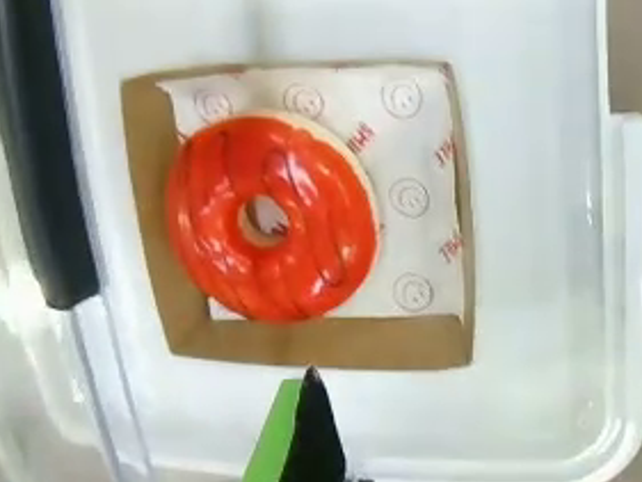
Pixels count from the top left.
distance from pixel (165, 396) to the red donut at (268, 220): 128 mm
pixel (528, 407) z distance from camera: 374 mm
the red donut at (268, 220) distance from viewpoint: 345 mm
